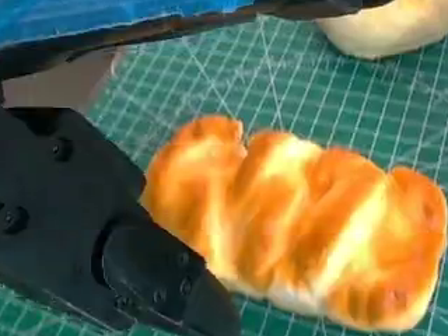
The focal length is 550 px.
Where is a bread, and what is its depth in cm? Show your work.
Position in the image: (297, 221)
Opposite edges: (270, 301), (315, 144)
Span in the image = sqrt((315 - 270)^2 + (301 - 144)^2) = 163 px
Physical span: about 5.7 cm
Depth = focal length * physical span / span in the image = 550 * 5.7 / 163 = 19.2 cm
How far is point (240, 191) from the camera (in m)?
0.191
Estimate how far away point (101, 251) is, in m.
0.087
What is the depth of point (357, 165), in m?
0.192
